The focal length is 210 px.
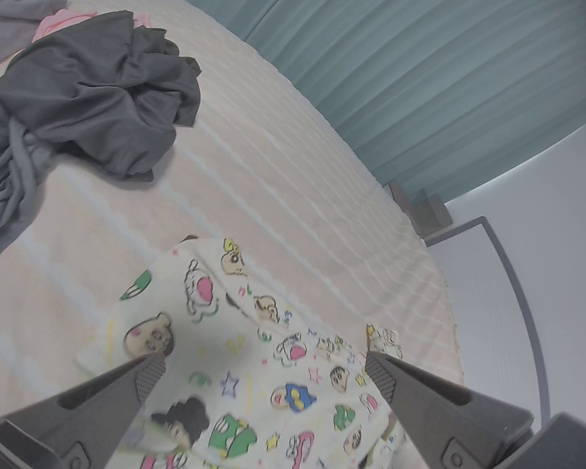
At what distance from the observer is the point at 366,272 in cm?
51.4

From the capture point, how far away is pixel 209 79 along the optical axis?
0.42m

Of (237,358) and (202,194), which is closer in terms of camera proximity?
(237,358)

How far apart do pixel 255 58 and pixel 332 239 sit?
0.83 metres

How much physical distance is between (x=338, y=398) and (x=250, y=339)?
0.575 ft

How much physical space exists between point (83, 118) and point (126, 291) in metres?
0.17

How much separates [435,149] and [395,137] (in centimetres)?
29.0

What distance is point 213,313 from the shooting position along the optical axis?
0.20m

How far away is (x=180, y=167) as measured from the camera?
26.2cm

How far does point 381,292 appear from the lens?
0.53m

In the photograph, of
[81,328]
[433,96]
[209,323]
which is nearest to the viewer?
[81,328]

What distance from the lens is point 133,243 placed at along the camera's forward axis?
177 mm

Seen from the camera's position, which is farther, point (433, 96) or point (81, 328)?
point (433, 96)

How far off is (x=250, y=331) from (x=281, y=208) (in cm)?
22.7

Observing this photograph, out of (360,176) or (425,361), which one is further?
(360,176)

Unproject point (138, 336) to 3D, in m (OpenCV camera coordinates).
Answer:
(-0.127, 0.085, 0.137)

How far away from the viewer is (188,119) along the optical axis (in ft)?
0.97

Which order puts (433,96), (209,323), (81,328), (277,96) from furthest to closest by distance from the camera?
(433,96)
(277,96)
(209,323)
(81,328)

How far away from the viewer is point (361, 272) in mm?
498

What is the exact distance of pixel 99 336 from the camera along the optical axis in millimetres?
117

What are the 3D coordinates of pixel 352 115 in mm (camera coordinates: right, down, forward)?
(382, -731, 1234)

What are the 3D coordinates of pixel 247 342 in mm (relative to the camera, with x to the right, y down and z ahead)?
(-47, 115, 207)

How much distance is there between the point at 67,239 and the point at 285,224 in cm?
30.4
